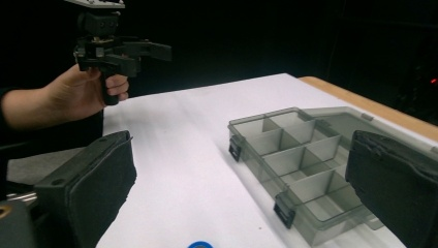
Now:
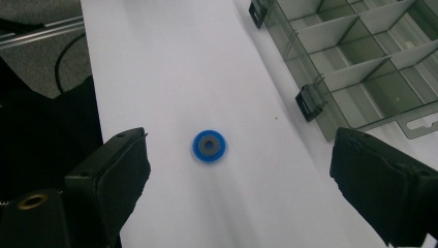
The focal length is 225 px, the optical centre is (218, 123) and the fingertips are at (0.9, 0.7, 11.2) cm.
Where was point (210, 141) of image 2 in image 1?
out of view
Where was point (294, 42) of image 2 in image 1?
[264, 166]
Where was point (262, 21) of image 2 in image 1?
[239, 156]
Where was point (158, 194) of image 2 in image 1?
out of view
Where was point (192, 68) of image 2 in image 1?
[184, 191]
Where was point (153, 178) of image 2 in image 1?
out of view
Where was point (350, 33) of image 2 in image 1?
[305, 159]
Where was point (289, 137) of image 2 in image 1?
[275, 246]
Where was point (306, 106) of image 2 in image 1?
[283, 214]
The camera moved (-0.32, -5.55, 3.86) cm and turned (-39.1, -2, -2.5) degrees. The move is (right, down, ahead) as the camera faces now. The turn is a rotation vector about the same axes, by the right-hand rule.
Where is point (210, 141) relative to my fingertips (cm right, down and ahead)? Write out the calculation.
Same point in image 1: out of view, so can't triangulate
Depth by eye ≈ 19.9 cm
Right of the camera = (x - centre x) * depth / focal length = (210 - 218) * 19.9 / 225 = -0.7 cm
Down from the camera = (y - centre y) * depth / focal length = (141 - 123) * 19.9 / 225 = 1.6 cm
Offset = (right, down, depth) - fingertips = (-0.7, 1.6, 19.9) - (0.9, 0.7, 11.2) = (-1.6, 0.9, 8.7) cm
Would closing now pinch that exact spot? no
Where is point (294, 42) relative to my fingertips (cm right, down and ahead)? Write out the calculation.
Same point in image 1: (264, 166)
Lens distortion: small
Corrected for the turn = (264, 166) rotated by (39.1, 2, 2.5) degrees = (280, 4)
Shift in y = 4 - 42 = -38 px
Pixels from centre = 4 - 123 = -119 px
Depth = (focal length * move down - pixels from centre * move ahead) / shift = (225 * (-5.55) - (-119) * 3.86) / (-38) = (-1248.75 - (-459.34)) / (-38) = -789.41 / (-38) = 20.8 cm
Right of the camera = (x - centre x) * depth / focal length = (294 - 218) * 20.8 / 225 = 7.0 cm
Down from the camera = (y - centre y) * depth / focal length = (42 - 123) * 20.8 / 225 = -7.5 cm
Offset = (right, down, depth) - fingertips = (7.0, -7.5, 20.8) - (0.9, 0.7, 11.2) = (6.1, -8.2, 9.6) cm
Would closing now pinch that exact spot? no
